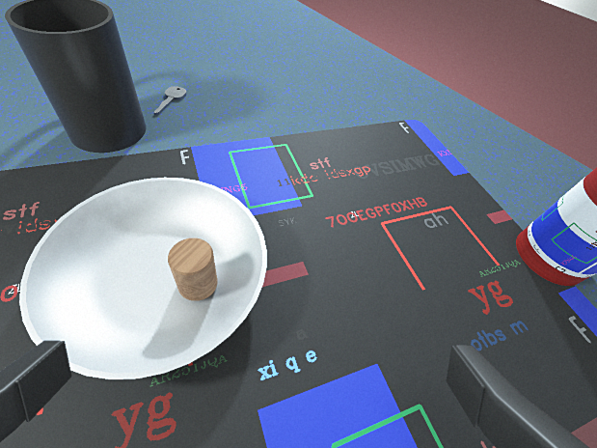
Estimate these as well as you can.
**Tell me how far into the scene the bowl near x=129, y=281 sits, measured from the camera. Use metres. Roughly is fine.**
0.22 m

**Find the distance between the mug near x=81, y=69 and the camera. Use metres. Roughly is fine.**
0.23 m

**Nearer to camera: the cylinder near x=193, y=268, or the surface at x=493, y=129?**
the cylinder near x=193, y=268

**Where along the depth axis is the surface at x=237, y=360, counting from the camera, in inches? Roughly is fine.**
8 in

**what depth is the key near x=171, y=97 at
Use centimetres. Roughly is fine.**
35 cm

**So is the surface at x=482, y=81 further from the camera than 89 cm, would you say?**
yes

